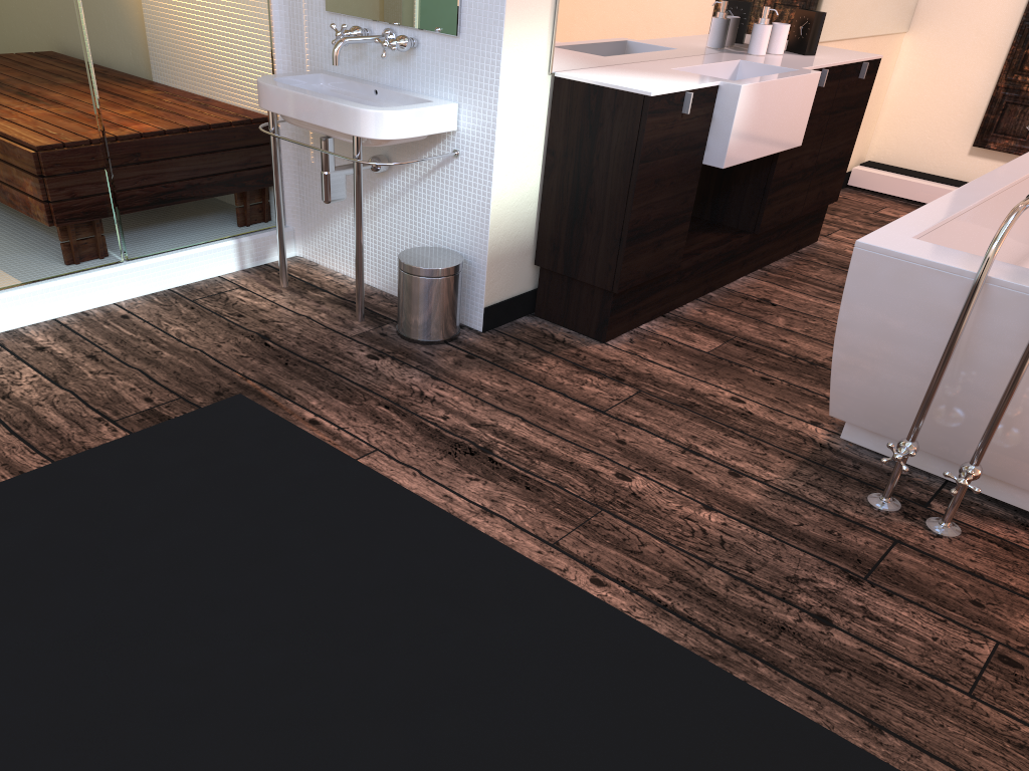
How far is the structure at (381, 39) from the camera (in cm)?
277.4
